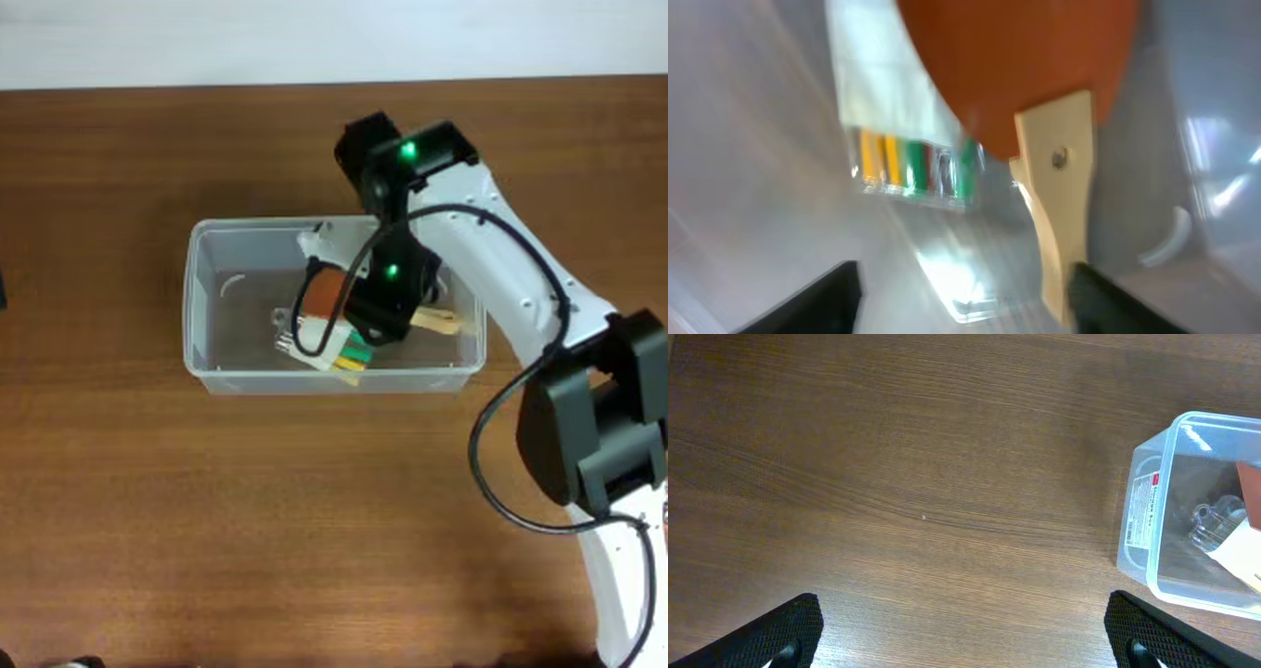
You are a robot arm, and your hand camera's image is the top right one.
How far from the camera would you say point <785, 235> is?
8.0in
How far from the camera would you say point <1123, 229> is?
6.8in
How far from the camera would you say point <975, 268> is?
7.6in
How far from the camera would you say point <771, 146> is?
7.1in
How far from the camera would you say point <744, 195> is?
7.7in
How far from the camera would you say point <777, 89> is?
6.5in
